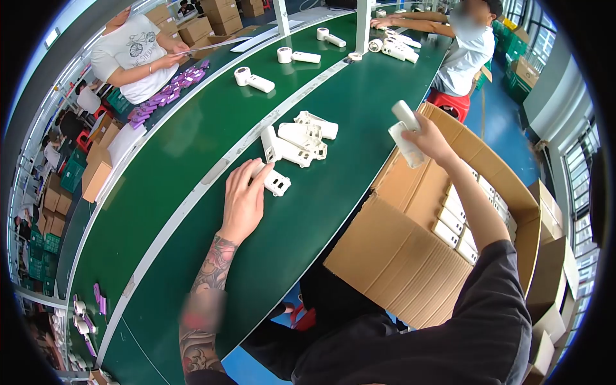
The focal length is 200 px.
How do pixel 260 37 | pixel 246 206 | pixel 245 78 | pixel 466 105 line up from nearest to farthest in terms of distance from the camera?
1. pixel 246 206
2. pixel 245 78
3. pixel 260 37
4. pixel 466 105

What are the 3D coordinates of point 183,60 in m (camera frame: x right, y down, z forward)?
(-2.138, -2.335, 2.354)

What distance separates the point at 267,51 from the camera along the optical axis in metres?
0.85

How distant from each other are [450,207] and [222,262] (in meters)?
0.63

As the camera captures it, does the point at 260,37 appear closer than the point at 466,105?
Yes

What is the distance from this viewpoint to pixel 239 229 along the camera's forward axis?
347 mm

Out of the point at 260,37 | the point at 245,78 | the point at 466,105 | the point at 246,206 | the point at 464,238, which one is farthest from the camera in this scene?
the point at 466,105

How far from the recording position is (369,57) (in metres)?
0.68

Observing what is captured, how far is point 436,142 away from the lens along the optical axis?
32.6 cm

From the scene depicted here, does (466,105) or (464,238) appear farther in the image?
(466,105)

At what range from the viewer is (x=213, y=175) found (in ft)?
1.50

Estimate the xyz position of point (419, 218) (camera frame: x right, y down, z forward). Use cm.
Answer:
(33.2, 7.6, 51.6)

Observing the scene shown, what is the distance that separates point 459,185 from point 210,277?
0.50 meters

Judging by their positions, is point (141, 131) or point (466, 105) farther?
point (466, 105)

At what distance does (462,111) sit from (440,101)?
0.576ft

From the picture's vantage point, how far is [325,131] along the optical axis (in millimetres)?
457

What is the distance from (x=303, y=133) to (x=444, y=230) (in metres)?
0.49

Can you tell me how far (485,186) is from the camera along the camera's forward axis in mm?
510

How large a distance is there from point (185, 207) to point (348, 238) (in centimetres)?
40.0

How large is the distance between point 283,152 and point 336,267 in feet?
0.94

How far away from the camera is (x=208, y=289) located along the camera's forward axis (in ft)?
0.94

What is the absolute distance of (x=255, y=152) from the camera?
46.8 centimetres

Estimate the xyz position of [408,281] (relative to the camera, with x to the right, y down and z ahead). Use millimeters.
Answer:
(229, 200, 373)
